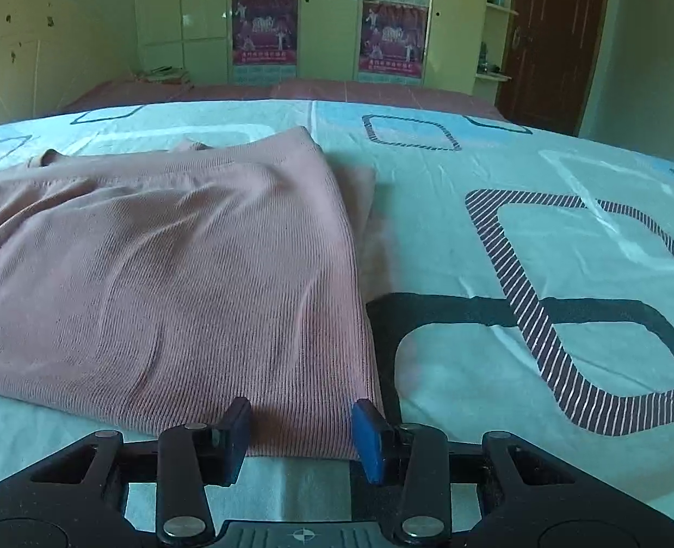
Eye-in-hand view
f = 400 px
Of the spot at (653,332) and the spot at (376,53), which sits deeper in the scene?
the spot at (376,53)

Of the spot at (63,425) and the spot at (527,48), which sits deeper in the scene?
the spot at (527,48)

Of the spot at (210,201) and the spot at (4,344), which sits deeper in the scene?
the spot at (210,201)

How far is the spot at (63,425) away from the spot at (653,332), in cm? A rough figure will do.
35cm

